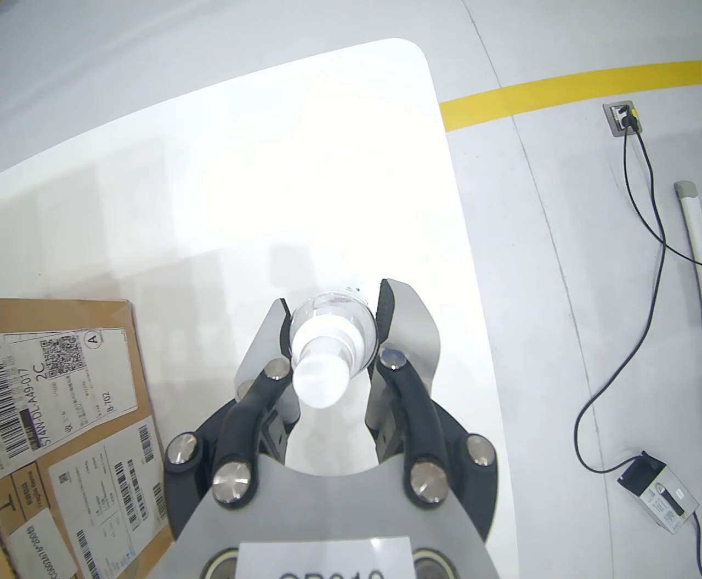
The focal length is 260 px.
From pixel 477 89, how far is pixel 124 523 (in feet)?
3.821

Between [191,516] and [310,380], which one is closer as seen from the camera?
[191,516]

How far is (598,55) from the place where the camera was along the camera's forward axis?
0.770m

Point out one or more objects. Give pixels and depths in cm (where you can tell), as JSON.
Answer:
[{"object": "white spray cap", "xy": [329, 335], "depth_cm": 8.8}, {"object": "black cable", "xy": [652, 181]}, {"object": "charger", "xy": [661, 494]}]

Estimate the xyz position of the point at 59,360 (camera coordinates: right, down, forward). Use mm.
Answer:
(-216, 55, 189)

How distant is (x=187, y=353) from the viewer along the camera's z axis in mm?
245

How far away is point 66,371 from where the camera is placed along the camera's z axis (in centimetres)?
19.2

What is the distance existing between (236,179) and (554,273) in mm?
840

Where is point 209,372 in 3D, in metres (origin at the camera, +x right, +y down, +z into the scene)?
(-0.125, 0.079, 0.243)

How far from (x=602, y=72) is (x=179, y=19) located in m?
1.541

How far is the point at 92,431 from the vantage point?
0.664 feet

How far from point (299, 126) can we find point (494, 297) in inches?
27.36

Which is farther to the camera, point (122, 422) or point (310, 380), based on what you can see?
point (122, 422)

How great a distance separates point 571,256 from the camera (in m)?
0.722

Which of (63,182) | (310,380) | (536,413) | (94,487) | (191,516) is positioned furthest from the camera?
(536,413)

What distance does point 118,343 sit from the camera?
0.771 feet

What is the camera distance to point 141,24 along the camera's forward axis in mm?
963

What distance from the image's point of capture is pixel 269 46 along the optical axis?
0.922 metres
